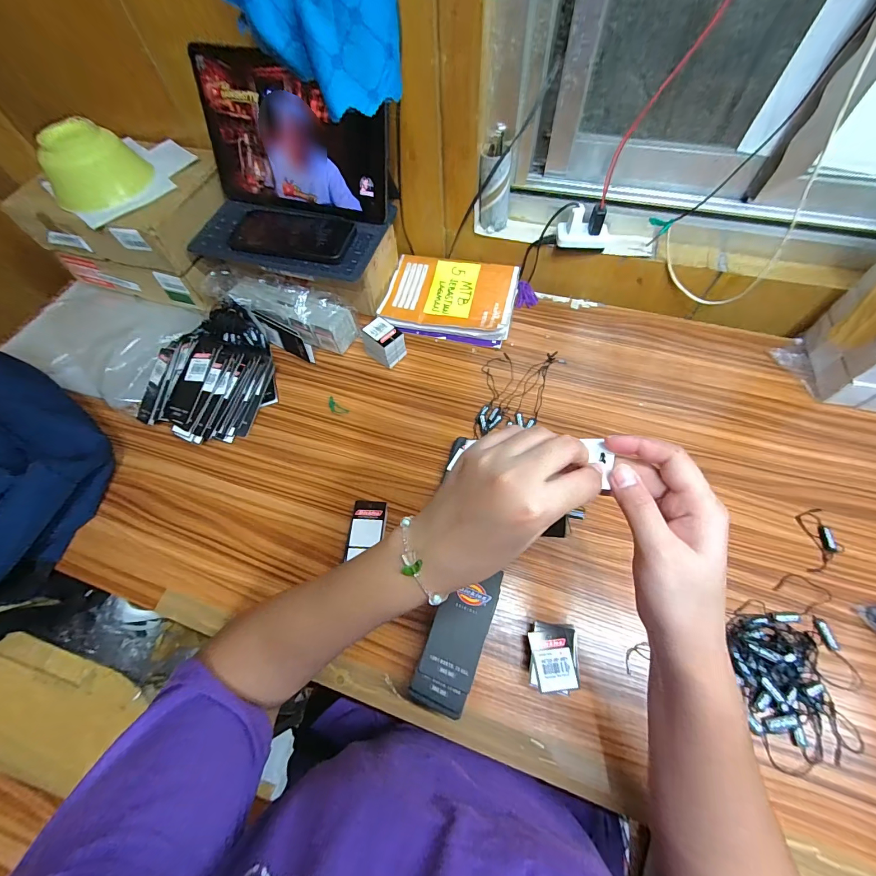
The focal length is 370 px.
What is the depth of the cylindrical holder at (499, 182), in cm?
53.8
